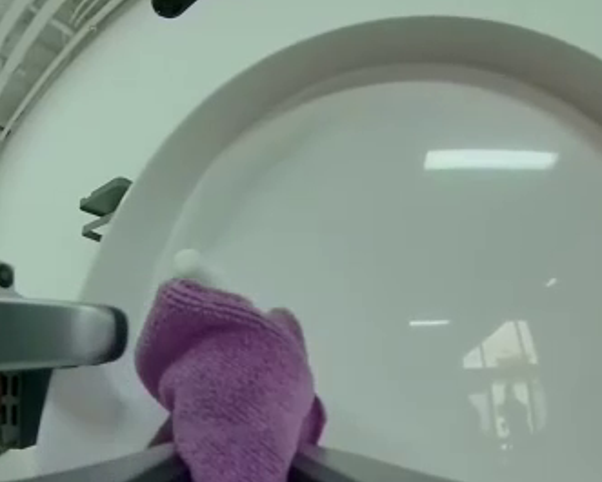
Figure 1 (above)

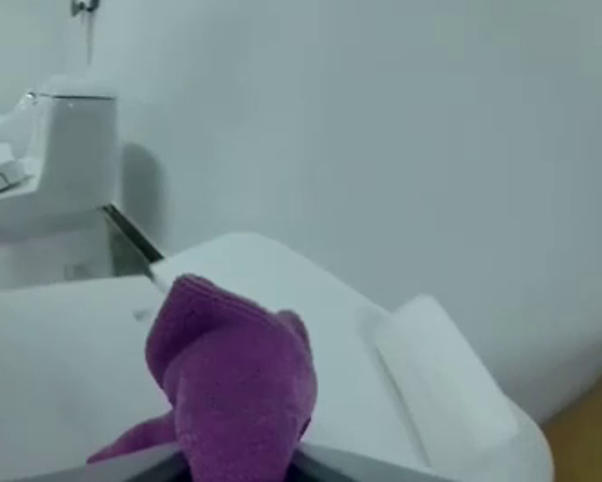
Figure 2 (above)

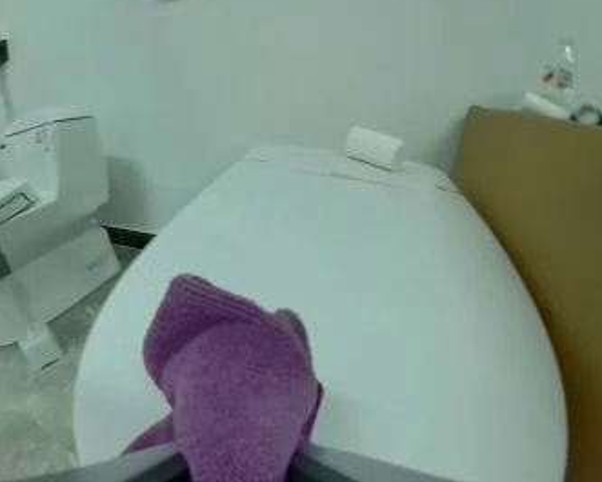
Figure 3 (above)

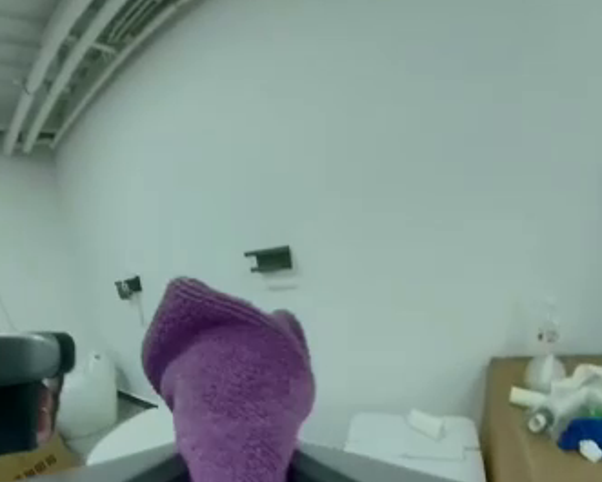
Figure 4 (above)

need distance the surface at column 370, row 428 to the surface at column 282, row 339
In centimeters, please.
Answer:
I get 91.3 cm.
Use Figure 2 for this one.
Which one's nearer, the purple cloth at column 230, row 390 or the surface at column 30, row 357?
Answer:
It looks like the purple cloth at column 230, row 390 is nearer.
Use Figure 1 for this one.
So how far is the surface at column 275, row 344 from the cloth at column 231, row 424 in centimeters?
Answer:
That's roughly 2.9 cm.
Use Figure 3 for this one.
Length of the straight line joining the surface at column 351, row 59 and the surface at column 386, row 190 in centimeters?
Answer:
46.1 cm
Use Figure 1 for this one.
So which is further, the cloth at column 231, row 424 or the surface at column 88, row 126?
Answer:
The surface at column 88, row 126, it's more distant.
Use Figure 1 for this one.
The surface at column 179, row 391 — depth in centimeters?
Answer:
I'd say 7.6 cm.
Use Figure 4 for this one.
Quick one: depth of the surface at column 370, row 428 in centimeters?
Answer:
It's about 76.5 cm away.
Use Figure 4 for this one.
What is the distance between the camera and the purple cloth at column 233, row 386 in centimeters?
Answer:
Maybe 7.2 cm.
